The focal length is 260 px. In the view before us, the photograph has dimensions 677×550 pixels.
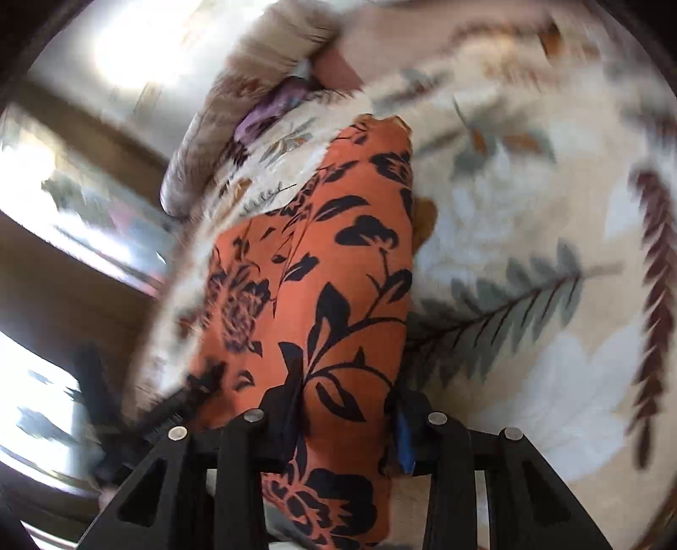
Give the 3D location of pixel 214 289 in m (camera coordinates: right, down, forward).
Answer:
(-0.133, -0.008, 0.248)

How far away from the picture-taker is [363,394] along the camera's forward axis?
0.094 m

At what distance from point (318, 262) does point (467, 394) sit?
106mm

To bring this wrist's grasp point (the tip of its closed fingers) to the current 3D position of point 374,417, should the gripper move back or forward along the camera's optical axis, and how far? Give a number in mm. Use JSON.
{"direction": "back", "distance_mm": 36}

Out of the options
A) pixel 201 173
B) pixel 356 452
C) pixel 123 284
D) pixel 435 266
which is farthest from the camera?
pixel 123 284

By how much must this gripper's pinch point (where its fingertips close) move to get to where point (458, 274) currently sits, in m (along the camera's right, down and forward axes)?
(0.076, -0.051, 0.030)

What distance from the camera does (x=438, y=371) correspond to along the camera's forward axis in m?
0.142

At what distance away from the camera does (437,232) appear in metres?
0.183

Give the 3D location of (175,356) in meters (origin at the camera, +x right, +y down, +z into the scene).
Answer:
(-0.278, 0.098, 0.359)

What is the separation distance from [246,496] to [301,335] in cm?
7.2

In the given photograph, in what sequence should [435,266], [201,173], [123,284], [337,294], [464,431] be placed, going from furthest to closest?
[123,284] > [201,173] > [435,266] > [337,294] > [464,431]

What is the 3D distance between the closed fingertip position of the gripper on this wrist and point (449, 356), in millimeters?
63

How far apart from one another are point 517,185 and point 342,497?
0.746ft

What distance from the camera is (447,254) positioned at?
17.1 cm

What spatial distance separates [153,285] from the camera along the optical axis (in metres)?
0.832

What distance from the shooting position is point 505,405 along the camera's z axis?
108 mm

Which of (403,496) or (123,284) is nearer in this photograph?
(403,496)

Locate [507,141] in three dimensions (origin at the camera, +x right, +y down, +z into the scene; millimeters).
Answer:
(154, -145, 173)

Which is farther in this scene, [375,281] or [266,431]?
[375,281]

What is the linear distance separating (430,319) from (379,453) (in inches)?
3.67

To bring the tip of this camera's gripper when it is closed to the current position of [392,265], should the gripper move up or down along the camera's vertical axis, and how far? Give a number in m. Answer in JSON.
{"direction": "up", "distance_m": 0.050}

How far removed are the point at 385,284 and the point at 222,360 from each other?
0.538 feet

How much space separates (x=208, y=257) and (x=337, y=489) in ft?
1.521

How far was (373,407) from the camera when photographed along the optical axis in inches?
3.69

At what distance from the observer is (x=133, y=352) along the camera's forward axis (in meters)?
0.717

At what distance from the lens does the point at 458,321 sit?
14.8cm

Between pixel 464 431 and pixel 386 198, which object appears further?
pixel 386 198
